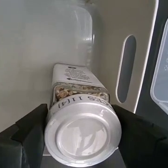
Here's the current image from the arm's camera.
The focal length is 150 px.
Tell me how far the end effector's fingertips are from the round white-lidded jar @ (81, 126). 3.0 centimeters.
